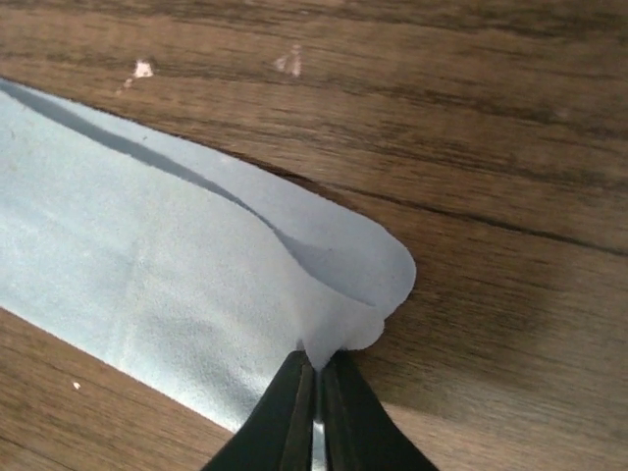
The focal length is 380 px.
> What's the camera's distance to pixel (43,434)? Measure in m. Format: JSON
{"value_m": 0.147}
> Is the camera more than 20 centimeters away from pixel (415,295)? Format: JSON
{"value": false}
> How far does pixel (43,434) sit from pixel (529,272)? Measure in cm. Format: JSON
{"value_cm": 17.8}
